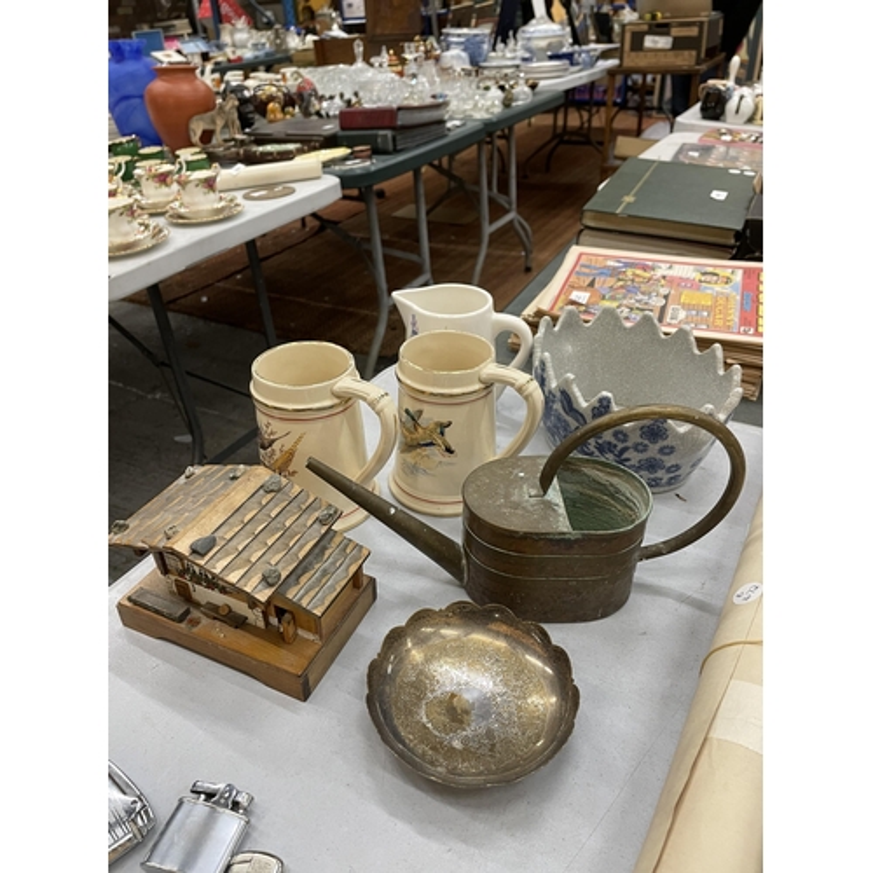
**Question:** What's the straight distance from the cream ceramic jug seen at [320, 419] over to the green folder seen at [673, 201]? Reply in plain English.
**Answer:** The segment joining the cream ceramic jug seen at [320, 419] and the green folder seen at [673, 201] has a length of 29.3 in.

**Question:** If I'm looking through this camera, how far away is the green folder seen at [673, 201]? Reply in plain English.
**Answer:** Looking through the camera, the green folder seen at [673, 201] is about 50.4 in away.

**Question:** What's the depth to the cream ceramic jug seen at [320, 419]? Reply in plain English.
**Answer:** The estimated depth of the cream ceramic jug seen at [320, 419] from the camera is 28.3 in.

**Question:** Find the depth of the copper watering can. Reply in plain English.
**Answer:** The camera's distance to the copper watering can comes out to 25.7 in.

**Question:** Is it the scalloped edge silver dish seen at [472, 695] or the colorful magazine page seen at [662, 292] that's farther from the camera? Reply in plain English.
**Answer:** From the camera's viewpoint, the farther of the scalloped edge silver dish seen at [472, 695] and the colorful magazine page seen at [662, 292] is the colorful magazine page.

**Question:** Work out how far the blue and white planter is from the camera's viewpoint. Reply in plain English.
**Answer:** In this image, the depth of the blue and white planter is roughly 34.2 in.

